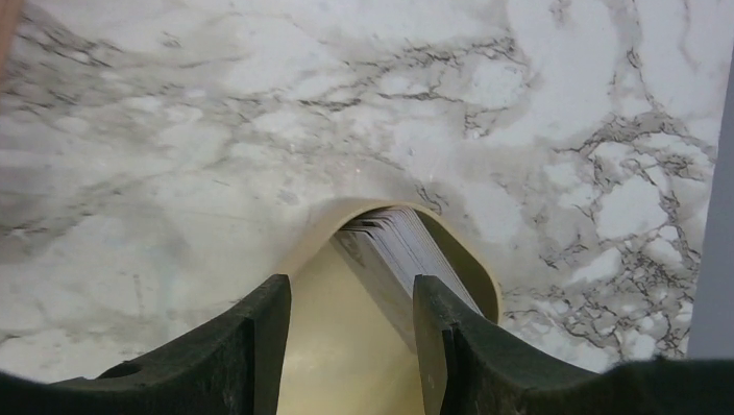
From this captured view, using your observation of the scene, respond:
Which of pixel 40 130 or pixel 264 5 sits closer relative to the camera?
pixel 40 130

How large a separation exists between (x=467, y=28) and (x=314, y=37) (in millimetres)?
84

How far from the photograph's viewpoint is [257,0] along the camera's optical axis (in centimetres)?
21.3

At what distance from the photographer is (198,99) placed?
8.19 inches

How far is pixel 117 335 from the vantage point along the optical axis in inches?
8.03

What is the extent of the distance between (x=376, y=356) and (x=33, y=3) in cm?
22.1

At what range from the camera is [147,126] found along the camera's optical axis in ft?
0.66

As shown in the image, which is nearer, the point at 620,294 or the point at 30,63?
the point at 30,63

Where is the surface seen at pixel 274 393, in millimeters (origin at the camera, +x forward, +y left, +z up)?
(119, 25, -50)

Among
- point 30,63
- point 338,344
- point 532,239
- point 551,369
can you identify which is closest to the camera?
point 551,369

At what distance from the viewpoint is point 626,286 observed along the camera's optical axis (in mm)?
292

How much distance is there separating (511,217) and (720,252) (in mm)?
184

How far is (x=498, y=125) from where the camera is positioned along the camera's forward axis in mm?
256

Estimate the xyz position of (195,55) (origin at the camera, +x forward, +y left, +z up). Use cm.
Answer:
(20.7, 7.7, 6.8)

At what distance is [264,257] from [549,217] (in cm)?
16.9

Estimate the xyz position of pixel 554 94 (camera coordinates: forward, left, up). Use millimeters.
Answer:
(265, -110, 66)

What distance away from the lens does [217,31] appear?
20.9 cm

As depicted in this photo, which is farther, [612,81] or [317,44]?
[612,81]

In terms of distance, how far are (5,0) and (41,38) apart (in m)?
0.02

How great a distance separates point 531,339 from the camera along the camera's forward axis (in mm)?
273

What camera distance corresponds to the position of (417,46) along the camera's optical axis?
23.8 centimetres

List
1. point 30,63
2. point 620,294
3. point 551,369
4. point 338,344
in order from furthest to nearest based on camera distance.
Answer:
point 620,294
point 338,344
point 30,63
point 551,369

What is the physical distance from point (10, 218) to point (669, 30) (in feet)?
1.23
